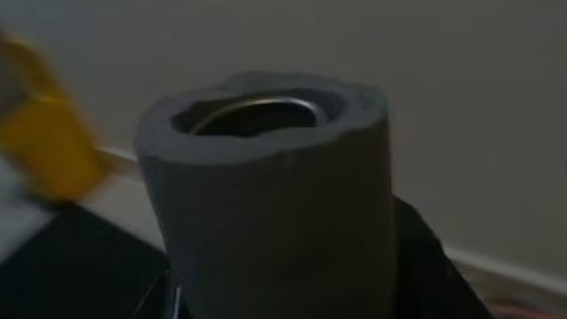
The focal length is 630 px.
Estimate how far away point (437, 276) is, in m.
0.067
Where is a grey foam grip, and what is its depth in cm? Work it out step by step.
Location: (274, 217)
Edges: (169, 255), (396, 239)
Apparent span = sqrt((396 - 169)^2 + (255 - 239)^2) = 228 px
True span ≈ 2.3 cm
Distance = focal length * true span / apparent span = 630 * 2.3 / 228 = 6.4 cm
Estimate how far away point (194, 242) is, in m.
0.061
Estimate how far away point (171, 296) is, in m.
0.066
